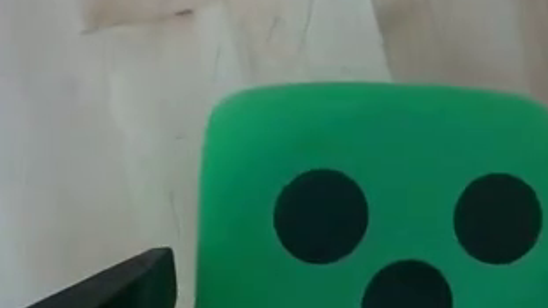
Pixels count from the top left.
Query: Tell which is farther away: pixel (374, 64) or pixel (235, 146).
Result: Pixel (374, 64) is the farther one.
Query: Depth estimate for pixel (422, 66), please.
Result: The camera is 17.7 centimeters from pixel (422, 66).
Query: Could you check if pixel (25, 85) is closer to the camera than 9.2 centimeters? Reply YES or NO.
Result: NO
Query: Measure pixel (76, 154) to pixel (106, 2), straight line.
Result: 4.7 centimeters
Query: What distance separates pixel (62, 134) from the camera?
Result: Around 18.2 centimeters.
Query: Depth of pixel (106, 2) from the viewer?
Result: That's 18.1 centimeters.
